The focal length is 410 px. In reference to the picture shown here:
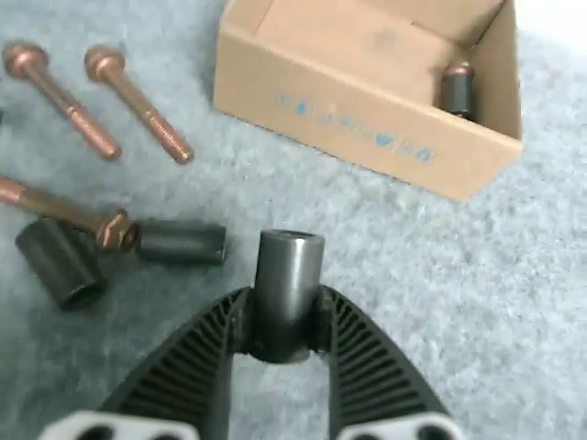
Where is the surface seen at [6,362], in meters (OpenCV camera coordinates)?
(-0.106, 0.051, 0.147)

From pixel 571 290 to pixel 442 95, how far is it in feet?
0.46

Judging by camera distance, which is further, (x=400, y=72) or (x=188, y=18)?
(x=400, y=72)

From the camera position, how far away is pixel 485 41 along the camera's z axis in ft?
0.95

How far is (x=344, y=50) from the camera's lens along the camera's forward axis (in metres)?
0.28

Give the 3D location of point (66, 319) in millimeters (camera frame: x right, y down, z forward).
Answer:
(-91, 38, 159)

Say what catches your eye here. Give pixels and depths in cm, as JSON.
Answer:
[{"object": "spare sleeve", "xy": [60, 261], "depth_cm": 15.6}, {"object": "dark sleeve", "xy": [286, 276], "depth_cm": 11.9}]

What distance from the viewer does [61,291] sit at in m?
0.15

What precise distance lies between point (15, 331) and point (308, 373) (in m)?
0.11

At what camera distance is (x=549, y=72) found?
1.081 ft

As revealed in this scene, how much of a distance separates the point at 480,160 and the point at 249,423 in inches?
6.32

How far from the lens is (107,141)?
195 mm

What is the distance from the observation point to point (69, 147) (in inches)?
7.70

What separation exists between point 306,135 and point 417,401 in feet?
0.54

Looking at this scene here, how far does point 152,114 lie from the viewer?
0.679ft

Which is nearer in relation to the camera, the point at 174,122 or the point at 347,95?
the point at 347,95

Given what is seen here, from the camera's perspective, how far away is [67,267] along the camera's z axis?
0.510 ft

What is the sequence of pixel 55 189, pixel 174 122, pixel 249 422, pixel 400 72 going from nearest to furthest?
pixel 249 422
pixel 55 189
pixel 174 122
pixel 400 72
